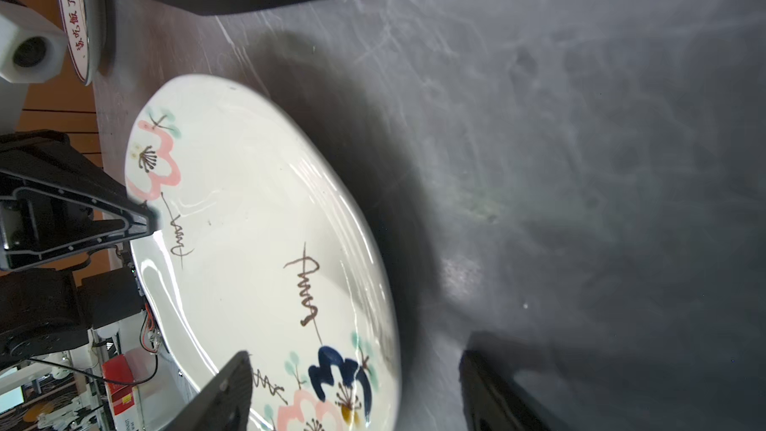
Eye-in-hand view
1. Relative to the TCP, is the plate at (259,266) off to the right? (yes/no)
no
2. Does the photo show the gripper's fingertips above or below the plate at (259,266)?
In the photo, the gripper's fingertips are below the plate at (259,266).
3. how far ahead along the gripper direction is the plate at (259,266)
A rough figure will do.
Something like 6 cm.
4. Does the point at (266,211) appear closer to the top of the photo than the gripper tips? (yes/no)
Yes.
